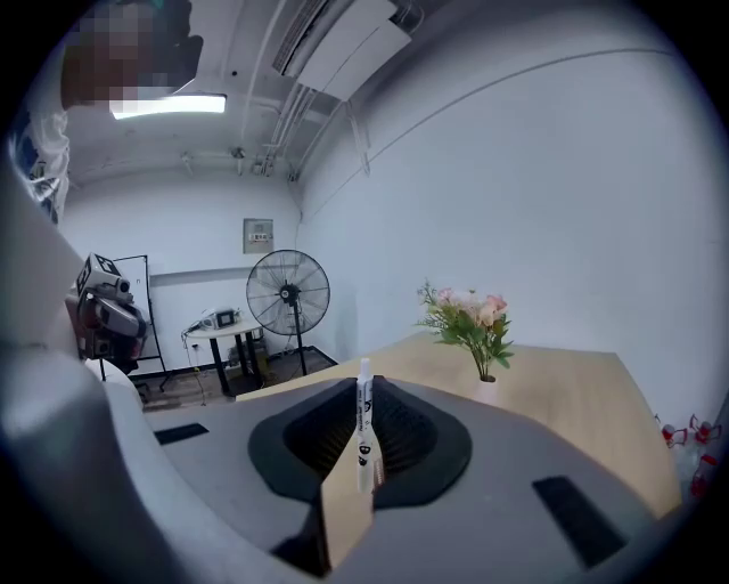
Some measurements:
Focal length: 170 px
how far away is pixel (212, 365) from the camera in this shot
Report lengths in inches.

It's about 72.8 in away.

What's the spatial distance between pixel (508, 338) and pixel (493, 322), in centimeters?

About 60.2 cm.

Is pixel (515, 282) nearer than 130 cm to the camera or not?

yes

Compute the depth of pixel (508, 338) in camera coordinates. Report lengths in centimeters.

About 65.0 cm.

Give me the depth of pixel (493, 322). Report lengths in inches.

10.2 in from the camera.

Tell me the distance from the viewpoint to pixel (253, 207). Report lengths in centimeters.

210.7 cm from the camera.

